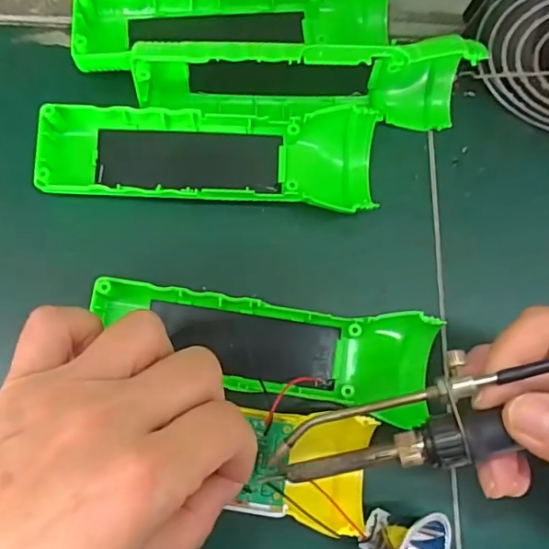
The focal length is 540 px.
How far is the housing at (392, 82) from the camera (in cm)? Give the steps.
Endpoints: (129, 55), (488, 55)
Actual size ≈ 17.3 cm
Size in pixels = 488 − 129 = 359 px
Depth = focal length × actual size ÷ size in pixels = 540 × 17.3 ÷ 359 = 26.0 cm
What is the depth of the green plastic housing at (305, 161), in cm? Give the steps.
Endpoints: (35, 154), (369, 161)
Actual size ≈ 16.5 cm
Size in pixels = √((369 − 35)² + (161 − 154)²) = 334 px
Depth = focal length × actual size ÷ size in pixels = 540 × 16.5 ÷ 334 = 26.7 cm
